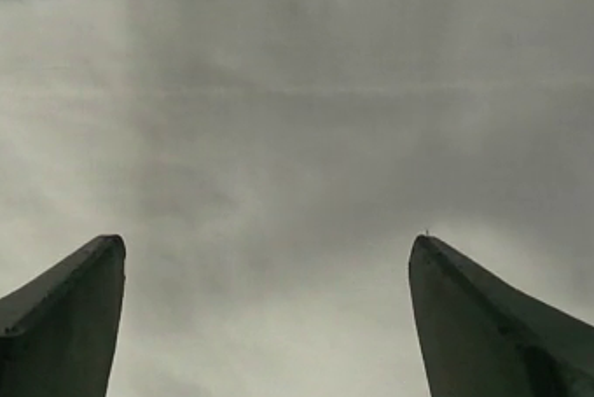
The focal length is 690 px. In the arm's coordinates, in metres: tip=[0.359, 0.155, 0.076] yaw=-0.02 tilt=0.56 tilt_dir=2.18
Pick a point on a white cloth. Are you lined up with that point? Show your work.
White cloth: at (593, 121)
Where the gripper would land: (308, 192)
Offset right in the picture ≈ 0.066 m
Offset up in the picture ≈ 0.020 m
Picture right, in the arm's axes = (cos(yaw), sin(yaw)) = (cos(-0.02), sin(-0.02)) = (1.000, -0.020)
Picture up, in the arm's axes = (-sin(yaw), cos(yaw)) = (0.020, 1.000)
Move = offset right * picture right + offset up * picture up = 0.066 * (1.000, -0.020) + 0.020 * (0.020, 1.000) = (0.066, 0.019) m
New position = tip + move = (0.359, 0.155) + (0.066, 0.019) = (0.425, 0.174) m
Distance to move = sqrt(0.066^2 + 0.019^2) = 0.069 m
Lined up (within 0.02 m)? 0.069 >= 0.02, so no
